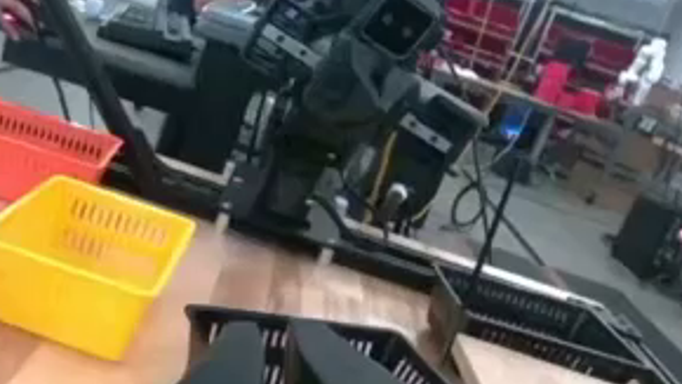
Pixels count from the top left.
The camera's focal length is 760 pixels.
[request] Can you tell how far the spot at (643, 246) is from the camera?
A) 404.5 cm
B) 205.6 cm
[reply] A
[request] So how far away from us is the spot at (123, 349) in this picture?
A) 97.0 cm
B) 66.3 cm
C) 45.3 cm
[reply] C
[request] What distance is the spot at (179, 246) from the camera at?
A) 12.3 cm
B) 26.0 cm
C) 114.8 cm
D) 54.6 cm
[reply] D
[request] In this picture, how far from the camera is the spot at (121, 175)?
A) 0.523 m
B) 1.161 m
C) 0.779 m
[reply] C
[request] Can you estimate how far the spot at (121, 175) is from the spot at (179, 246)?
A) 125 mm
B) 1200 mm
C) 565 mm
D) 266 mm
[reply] D
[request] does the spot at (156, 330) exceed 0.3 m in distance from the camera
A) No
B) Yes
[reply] B
